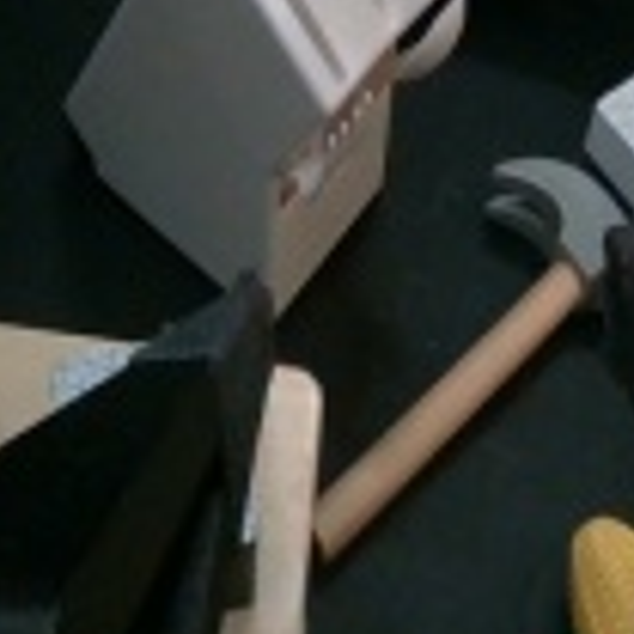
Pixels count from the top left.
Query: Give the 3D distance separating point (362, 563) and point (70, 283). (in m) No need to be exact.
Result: 0.14m
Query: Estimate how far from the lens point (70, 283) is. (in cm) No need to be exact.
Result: 39cm
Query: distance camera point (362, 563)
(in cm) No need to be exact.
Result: 34cm
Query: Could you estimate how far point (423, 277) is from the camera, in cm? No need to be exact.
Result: 40cm
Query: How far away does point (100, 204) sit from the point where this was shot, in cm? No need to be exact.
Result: 41cm
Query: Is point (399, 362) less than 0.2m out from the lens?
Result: No
